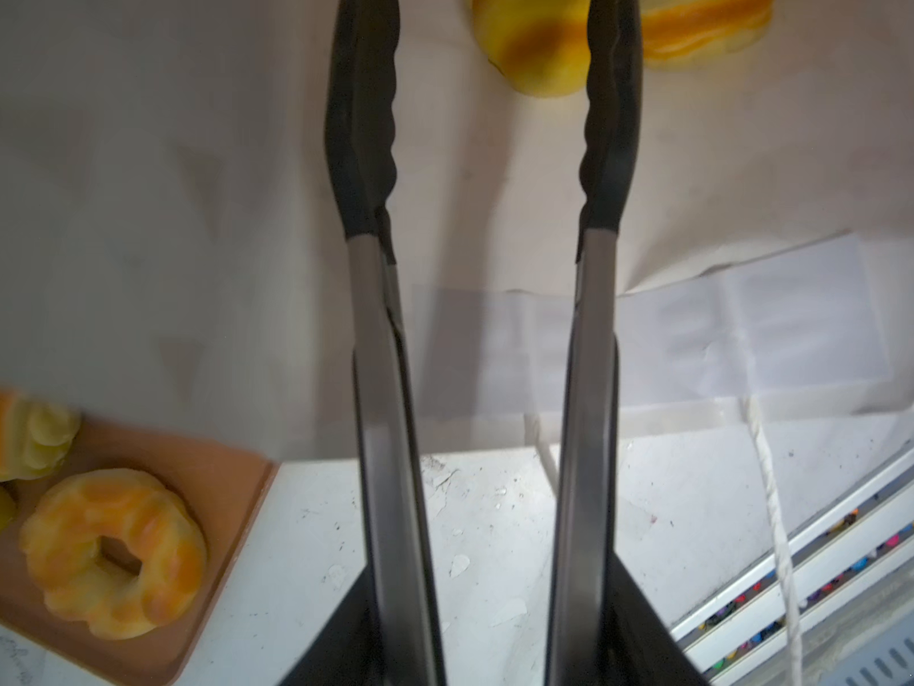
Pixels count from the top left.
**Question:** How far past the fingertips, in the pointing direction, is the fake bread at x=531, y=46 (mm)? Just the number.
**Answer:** 152

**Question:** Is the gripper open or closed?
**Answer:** The gripper is open.

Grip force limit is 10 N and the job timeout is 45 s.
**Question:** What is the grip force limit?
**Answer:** 10 N

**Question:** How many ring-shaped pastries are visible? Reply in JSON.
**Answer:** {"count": 1}

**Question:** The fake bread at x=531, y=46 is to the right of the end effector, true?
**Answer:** yep

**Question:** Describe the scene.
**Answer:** A pair of metal tongs with dark tips reaches over a pale paper bag with white twisted cords, with yellow and orange items near the tips. At the lower left, a brown tray holds bread-like items, including a ring-shaped one. The surface below is white and scuffed, and a slatted white container with colorful contents sits at the lower right.

